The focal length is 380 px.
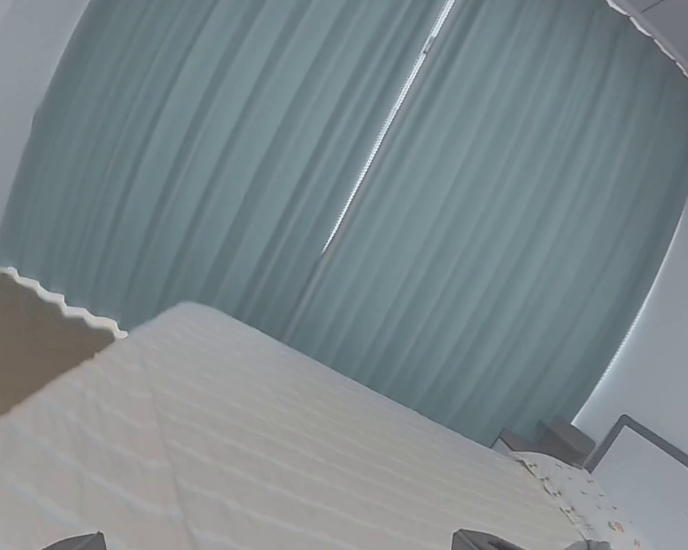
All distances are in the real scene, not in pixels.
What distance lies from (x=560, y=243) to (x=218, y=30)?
6.313ft

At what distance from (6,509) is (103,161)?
5.949 feet

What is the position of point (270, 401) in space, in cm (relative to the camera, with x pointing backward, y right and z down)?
(-84.7, -17.3, 30.0)

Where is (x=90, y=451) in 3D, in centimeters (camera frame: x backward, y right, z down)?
(-37.9, -32.5, 21.9)

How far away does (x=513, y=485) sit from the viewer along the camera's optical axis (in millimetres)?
1195

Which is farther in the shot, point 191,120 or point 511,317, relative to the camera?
point 511,317

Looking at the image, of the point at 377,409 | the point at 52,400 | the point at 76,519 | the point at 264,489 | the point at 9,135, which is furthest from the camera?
the point at 9,135

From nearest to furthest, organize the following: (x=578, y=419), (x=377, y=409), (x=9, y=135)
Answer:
1. (x=377, y=409)
2. (x=9, y=135)
3. (x=578, y=419)

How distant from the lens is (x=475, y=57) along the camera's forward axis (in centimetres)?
173.3

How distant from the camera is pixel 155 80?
1.619 meters

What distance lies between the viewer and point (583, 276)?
1.862 m

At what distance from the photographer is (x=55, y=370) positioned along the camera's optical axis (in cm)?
111.6

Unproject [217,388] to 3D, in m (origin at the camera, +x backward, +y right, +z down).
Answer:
(-0.771, -0.277, 0.246)

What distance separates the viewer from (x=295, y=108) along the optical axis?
1.690 m

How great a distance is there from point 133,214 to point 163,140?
0.386m

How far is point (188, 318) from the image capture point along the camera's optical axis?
111.9 centimetres

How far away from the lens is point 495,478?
1.172 m

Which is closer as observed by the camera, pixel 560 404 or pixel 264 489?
pixel 264 489

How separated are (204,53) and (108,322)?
4.628 feet

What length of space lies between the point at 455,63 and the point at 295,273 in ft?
4.137

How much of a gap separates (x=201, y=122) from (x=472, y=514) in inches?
72.44

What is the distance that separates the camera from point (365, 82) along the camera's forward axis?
5.602ft

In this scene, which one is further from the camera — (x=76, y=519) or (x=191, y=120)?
(x=191, y=120)
